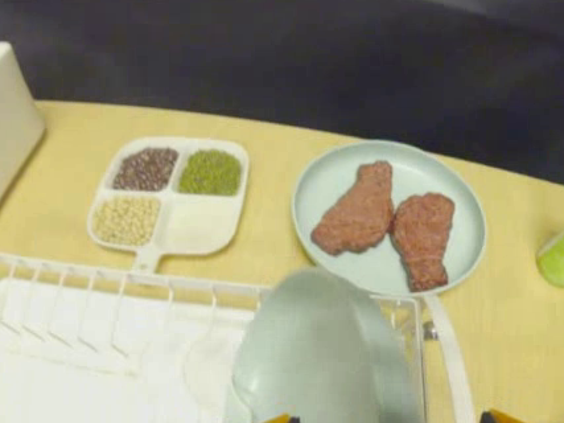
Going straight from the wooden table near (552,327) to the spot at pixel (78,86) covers 78.3 cm.
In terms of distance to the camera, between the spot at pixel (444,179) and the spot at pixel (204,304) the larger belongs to the spot at pixel (444,179).
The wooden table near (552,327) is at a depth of 37.1 cm.
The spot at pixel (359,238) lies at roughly 41.6 cm from the camera.
